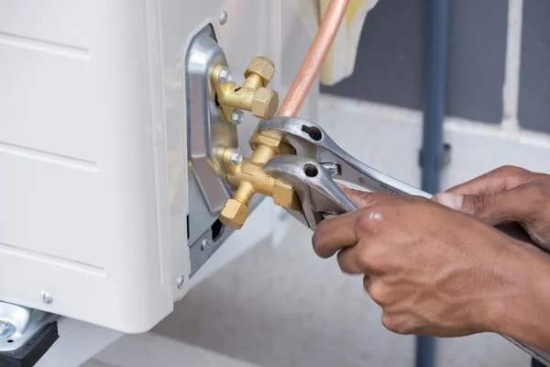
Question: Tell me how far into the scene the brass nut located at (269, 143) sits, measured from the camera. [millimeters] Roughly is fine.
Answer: 955

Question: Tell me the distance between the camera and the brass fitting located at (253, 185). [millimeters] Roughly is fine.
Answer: 951

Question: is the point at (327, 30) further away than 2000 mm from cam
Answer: nope

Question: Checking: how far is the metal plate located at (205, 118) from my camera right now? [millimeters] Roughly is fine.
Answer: 940

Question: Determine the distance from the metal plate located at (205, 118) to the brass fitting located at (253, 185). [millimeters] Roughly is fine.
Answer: 60

